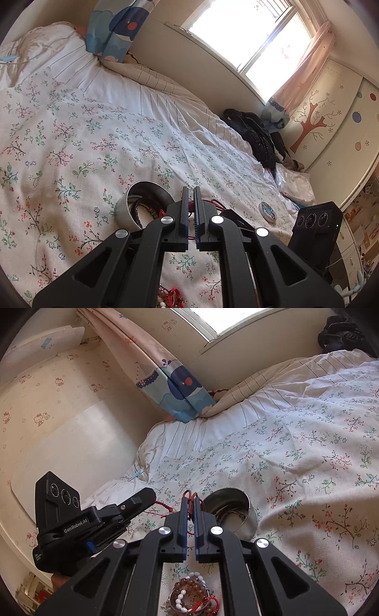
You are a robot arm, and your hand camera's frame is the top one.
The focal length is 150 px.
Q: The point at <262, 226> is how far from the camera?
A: About 389 millimetres
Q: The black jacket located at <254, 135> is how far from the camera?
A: About 974 millimetres
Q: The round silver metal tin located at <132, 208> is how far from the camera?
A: About 214 millimetres
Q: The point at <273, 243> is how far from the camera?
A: About 55 millimetres
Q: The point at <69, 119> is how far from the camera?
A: About 260 millimetres
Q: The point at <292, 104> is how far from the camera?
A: About 1144 millimetres
